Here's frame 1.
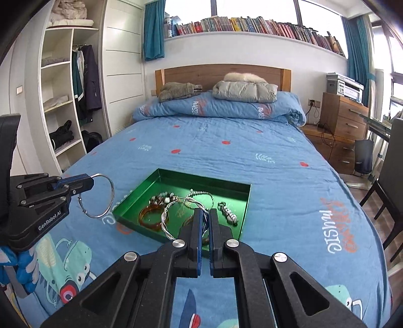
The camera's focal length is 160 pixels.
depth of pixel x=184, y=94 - 125.5 cm.
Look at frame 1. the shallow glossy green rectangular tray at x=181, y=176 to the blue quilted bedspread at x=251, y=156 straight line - 32.1 cm.
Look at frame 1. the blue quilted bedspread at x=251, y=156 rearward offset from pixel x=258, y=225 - 30.3 cm.
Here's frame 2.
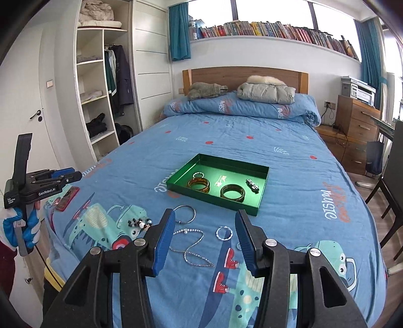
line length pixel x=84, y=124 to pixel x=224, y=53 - 171.4 cm.
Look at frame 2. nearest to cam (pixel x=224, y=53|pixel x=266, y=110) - Pixel x=266, y=110.
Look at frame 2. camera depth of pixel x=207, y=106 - 141.4 cm.
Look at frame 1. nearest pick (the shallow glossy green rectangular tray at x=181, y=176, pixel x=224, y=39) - The shallow glossy green rectangular tray at x=181, y=176.
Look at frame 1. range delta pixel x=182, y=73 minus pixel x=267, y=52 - 30.5 cm.
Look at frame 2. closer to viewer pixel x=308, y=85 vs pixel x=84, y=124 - Pixel x=84, y=124.
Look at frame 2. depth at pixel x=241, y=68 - 150.3 cm.
